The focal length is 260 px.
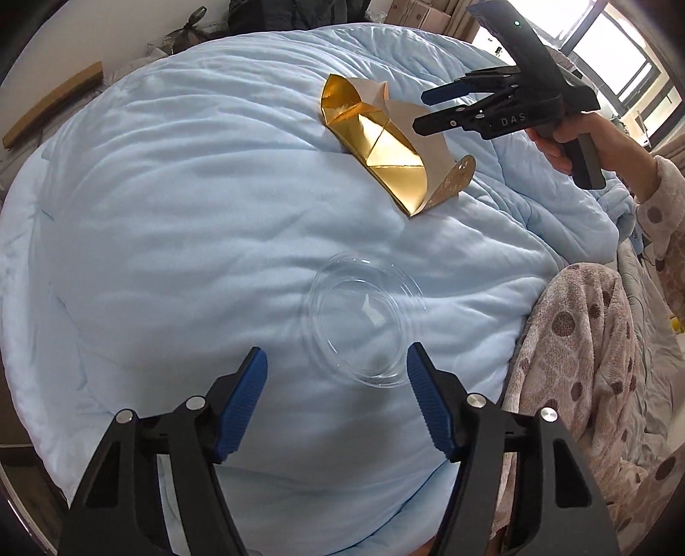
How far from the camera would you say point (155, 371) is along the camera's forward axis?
0.11 meters

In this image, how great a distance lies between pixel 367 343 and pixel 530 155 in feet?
1.42

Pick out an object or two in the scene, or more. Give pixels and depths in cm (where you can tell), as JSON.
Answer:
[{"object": "flattened gold-and-white paper box", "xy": [381, 145], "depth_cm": 17.5}, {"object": "clear plastic lid", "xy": [362, 318]}, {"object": "light blue quilt", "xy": [171, 214], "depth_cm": 12.1}]

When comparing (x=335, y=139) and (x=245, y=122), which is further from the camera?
(x=335, y=139)

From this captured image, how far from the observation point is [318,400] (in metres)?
0.12

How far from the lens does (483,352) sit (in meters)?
0.18

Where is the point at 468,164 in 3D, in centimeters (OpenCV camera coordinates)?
(10.4, -9.8, 17.7)

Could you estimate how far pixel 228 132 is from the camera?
14.5 centimetres

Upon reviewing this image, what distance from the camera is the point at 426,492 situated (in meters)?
0.15

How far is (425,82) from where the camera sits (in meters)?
0.29

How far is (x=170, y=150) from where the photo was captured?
0.428 feet

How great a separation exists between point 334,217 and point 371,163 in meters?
0.06

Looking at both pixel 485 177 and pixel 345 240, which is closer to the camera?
pixel 345 240

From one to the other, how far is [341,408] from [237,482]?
0.09 m

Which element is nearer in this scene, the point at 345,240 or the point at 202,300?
the point at 202,300

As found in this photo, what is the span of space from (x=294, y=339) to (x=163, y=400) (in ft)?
0.29

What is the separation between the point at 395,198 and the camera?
179 millimetres

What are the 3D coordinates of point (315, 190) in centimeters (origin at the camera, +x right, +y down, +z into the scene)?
(-1.4, -5.9, 15.3)
